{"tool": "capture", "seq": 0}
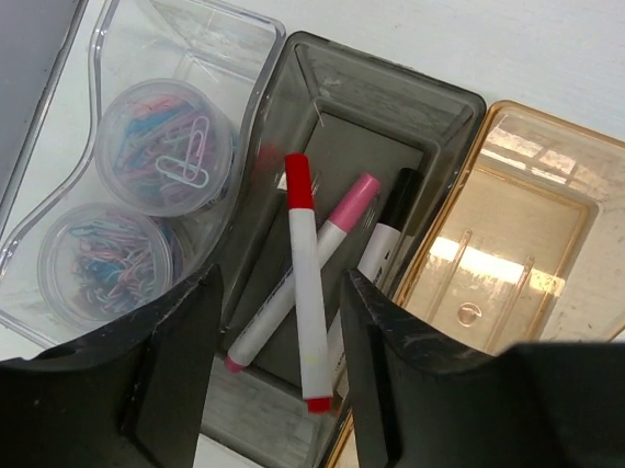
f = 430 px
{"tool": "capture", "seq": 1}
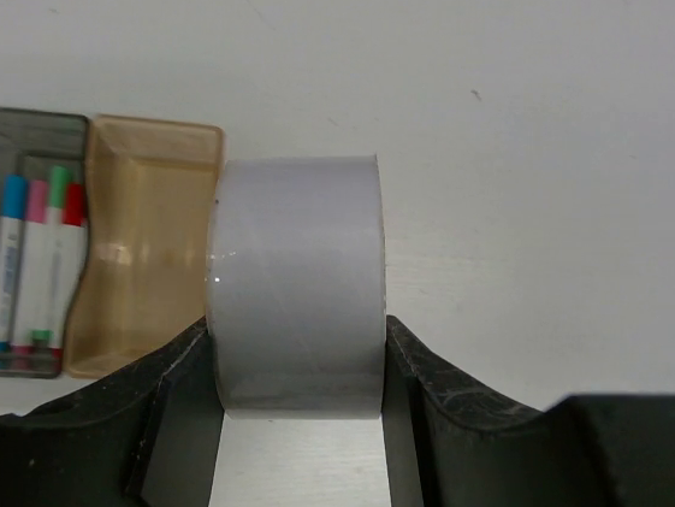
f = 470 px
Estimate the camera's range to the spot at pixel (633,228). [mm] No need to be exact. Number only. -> 414
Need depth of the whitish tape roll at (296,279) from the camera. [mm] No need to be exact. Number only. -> 121
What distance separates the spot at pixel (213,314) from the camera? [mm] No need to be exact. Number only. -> 121
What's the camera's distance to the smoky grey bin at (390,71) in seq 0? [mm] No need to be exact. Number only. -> 165
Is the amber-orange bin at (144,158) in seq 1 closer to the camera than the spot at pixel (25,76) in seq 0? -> Nope
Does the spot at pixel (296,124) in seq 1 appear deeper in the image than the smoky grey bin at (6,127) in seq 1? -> Yep
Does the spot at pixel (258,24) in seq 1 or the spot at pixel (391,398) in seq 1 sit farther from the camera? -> spot at pixel (258,24) in seq 1
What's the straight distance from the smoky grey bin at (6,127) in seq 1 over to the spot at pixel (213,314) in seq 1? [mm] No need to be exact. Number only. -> 271
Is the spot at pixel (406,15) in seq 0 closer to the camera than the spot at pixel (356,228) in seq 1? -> Nope
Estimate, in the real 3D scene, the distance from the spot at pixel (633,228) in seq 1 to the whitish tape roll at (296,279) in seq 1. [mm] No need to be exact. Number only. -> 397
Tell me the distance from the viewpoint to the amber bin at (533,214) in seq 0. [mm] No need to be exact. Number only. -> 215
